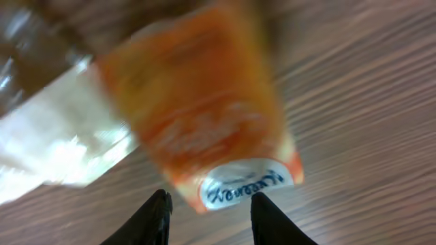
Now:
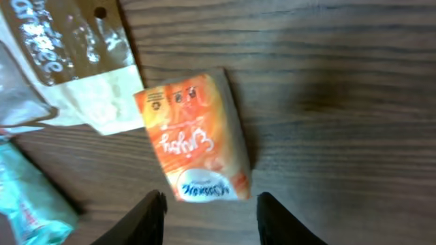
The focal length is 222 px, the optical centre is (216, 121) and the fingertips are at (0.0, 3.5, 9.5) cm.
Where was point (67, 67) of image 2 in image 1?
out of view
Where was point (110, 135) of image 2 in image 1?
[93, 180]
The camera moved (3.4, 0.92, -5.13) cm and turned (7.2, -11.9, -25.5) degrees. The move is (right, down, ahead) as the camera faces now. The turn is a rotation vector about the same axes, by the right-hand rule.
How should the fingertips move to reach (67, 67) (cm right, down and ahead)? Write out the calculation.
Match in image 1: out of view, so can't triangulate
Estimated depth ≈ 14.5 cm
Right of the camera ≈ -9.9 cm
Down from the camera ≈ -3.6 cm
From the fingertips = (right, down, depth) - fingertips = (-9.9, -3.6, 14.5) - (0.0, 3.5, 9.5) = (-9.9, -7.1, 5.0) cm
Would closing now pinch that exact spot? no
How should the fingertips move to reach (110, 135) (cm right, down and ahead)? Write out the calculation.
Match in image 1: (93, 180)
Lens distortion: small
Corrected for the turn = (93, 180) rotated by (-7.2, 11.9, 25.5) degrees = (127, 157)
Shift in y = 157 - 135 = 22 px
Pixels from centre = 157 - 121 = 36 px
Depth = (focal length * move down - pixels from centre * move ahead) / shift = (222 * 0.92 - 36 * (-5.13)) / 22 = (204.24 - (-184.68)) / 22 = 388.92 / 22 = 17.7 cm
Right of the camera = (x - centre x) * depth / focal length = (110 - 216) * 17.7 / 222 = -8.5 cm
Down from the camera = (y - centre y) * depth / focal length = (135 - 121) * 17.7 / 222 = 1.1 cm
From the fingertips = (right, down, depth) - fingertips = (-8.5, 1.1, 17.7) - (0.0, 3.5, 9.5) = (-8.5, -2.4, 8.2) cm
Would closing now pinch that exact spot? no
